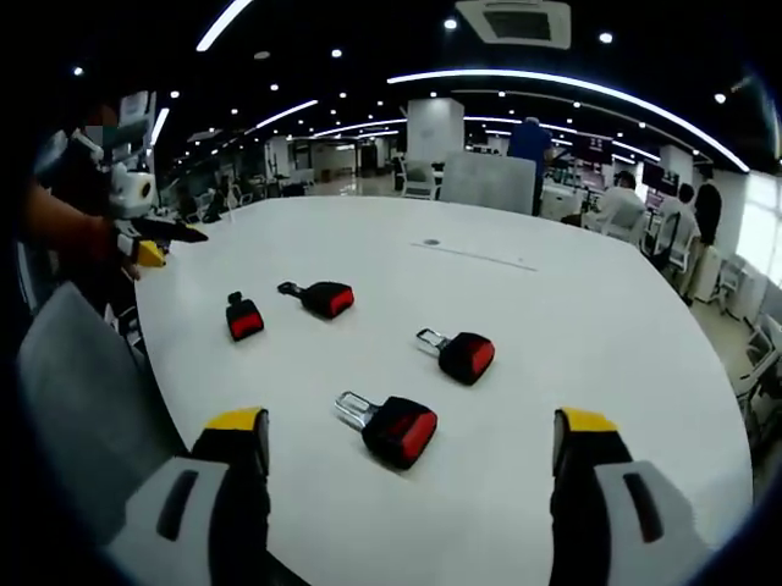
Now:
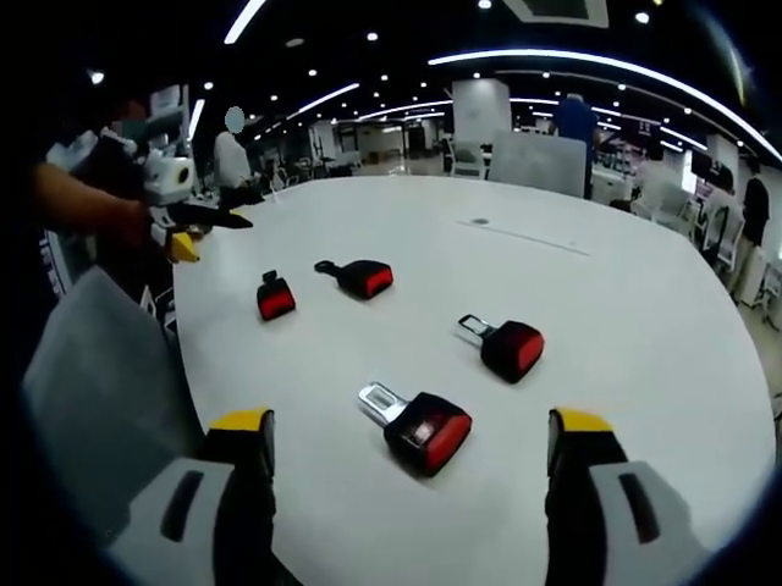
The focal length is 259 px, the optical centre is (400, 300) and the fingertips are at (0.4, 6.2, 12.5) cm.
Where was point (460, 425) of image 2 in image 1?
[427, 422]
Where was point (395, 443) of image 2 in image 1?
[372, 443]
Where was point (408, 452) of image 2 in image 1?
[384, 449]
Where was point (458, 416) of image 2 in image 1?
[426, 414]
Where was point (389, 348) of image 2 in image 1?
[355, 361]
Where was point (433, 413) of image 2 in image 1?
[403, 413]
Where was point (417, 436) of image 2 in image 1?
[392, 433]
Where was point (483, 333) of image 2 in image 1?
[439, 345]
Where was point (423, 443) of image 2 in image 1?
[398, 439]
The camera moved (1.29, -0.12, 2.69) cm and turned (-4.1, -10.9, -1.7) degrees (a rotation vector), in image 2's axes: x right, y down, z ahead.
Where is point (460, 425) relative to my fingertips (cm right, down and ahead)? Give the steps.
Match in image 1: (427, 422)
Lens distortion: too large to triangulate
Depth: about 14.9 cm
Right of the camera: about 3.8 cm
Down from the camera: about 8.0 cm
Offset = (right, down, depth) - fingertips = (3.8, 8.0, 14.9) - (0.4, 6.2, 12.5) = (3.4, 1.8, 2.4) cm
Between the fingers? no
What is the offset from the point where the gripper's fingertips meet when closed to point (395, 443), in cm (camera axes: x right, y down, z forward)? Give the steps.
Match in image 1: (372, 443)
Lens distortion: noticeable, but triangulation still works here
Corrected for the turn = (372, 443) rotated by (4.1, 10.9, 1.7) degrees = (418, 419)
Shift in y = 419 - 443 = -24 px
Pixels from centre = 419 - 300 = 119 px
Depth = (focal length * move down - pixels from centre * move ahead) / shift = (259 * (-0.12) - 119 * 2.69) / (-24) = (-31.08 - 320.11) / (-24) = -351.19 / (-24) = 14.6 cm
Right of the camera: about -0.3 cm
Down from the camera: about 9.1 cm
Offset = (right, down, depth) - fingertips = (-0.3, 9.1, 14.6) - (0.4, 6.2, 12.5) = (-0.7, 2.9, 2.1) cm
Between the fingers? no
